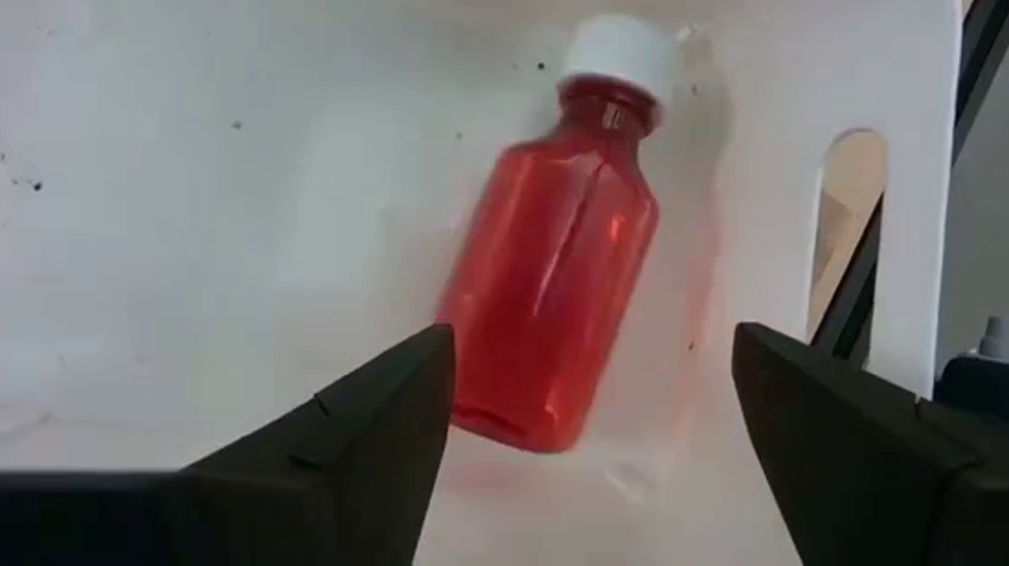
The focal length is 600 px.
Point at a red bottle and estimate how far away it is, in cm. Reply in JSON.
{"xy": [565, 217], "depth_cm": 14.0}
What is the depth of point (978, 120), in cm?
19.4
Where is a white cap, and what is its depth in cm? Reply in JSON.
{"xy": [622, 50], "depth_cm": 15.7}
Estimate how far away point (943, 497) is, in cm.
5.7
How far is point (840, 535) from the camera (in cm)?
7.4
